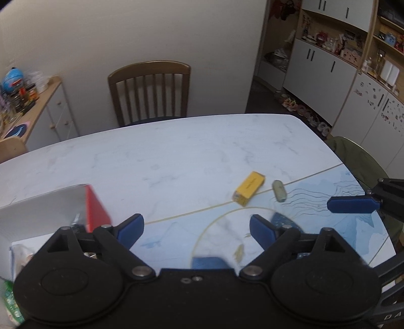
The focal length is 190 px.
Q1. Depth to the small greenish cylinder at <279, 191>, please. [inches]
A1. Looks like 14.6 inches.

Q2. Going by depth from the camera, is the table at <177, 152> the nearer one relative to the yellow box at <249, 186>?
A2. No

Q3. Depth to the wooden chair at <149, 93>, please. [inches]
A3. Somewhere near 39.5 inches.

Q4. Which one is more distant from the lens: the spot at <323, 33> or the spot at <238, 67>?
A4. Probably the spot at <323, 33>.

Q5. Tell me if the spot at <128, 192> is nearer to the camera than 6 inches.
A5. No

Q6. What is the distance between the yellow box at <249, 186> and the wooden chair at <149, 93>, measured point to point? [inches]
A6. About 35.2 inches, straight-line.

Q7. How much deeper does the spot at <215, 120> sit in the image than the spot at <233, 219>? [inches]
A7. About 8.1 inches further away.

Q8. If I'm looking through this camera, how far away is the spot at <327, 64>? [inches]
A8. The spot at <327, 64> sits about 58.6 inches away.

